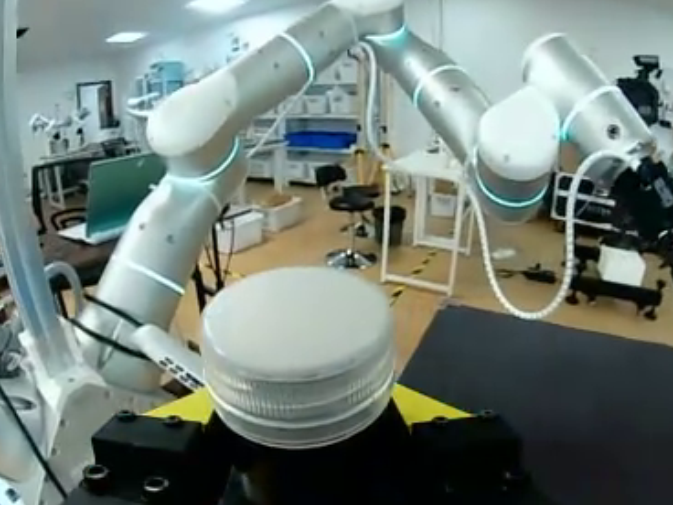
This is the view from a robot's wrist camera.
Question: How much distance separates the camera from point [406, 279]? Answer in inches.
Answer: Looks like 94.5 in.

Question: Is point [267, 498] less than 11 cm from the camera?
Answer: Yes.

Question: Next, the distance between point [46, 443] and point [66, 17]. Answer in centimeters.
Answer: roughly 483.5 cm

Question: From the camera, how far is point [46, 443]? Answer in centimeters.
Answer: Maybe 29.6 cm.

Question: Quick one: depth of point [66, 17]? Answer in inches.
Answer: Roughly 118.2 in.

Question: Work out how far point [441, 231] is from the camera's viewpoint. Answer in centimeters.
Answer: Its depth is about 305.0 cm.

